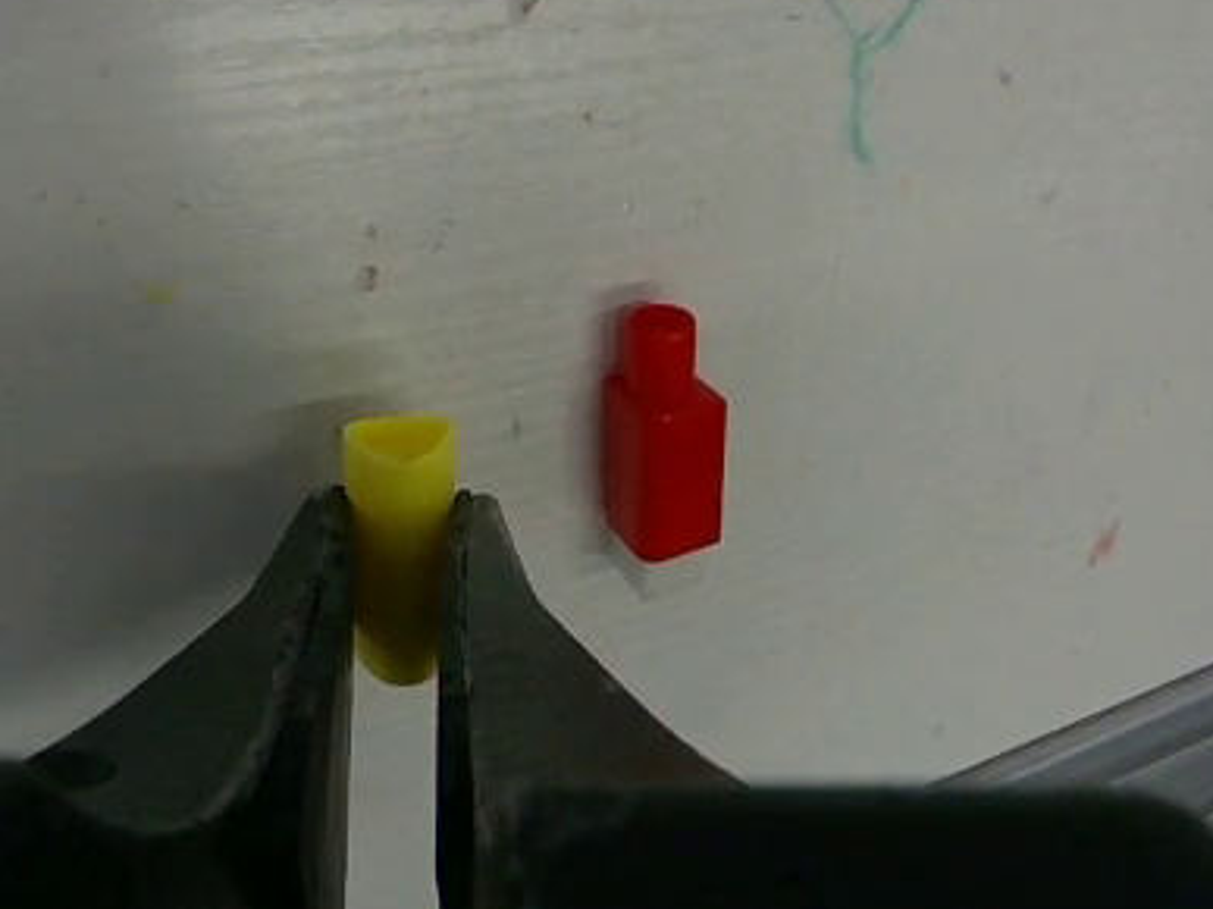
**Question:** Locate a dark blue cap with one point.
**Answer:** I can't answer that: there isn't a dark blue cap in the photo.

